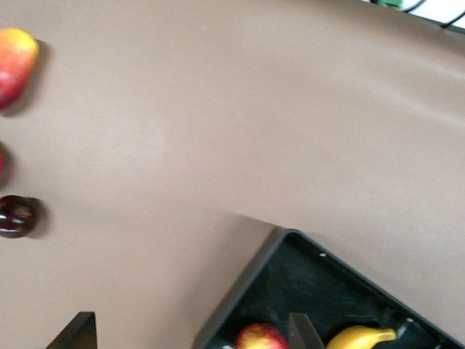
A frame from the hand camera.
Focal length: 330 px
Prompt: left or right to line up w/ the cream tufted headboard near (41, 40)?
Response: No cream tufted headboard in view.

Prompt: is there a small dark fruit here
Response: Yep.

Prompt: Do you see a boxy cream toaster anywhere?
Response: Nope.

